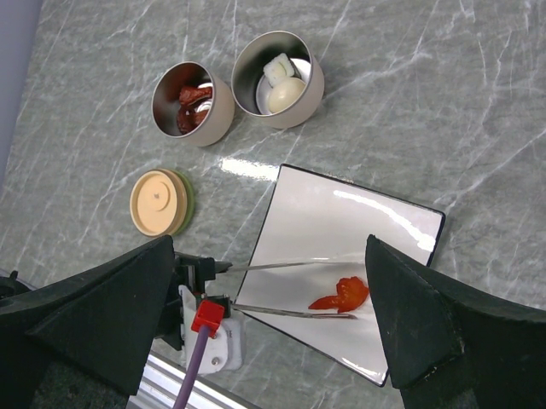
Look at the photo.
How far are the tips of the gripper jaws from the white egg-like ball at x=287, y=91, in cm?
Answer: 33.8 centimetres, roughly.
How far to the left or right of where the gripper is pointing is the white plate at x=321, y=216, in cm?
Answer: That's 5.8 centimetres right.
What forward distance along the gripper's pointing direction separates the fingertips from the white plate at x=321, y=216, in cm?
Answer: Around 18.6 centimetres forward.
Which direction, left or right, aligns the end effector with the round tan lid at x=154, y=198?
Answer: Left, judging by the image.
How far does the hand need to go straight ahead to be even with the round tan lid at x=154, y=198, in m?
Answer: Something like 0.268 metres.
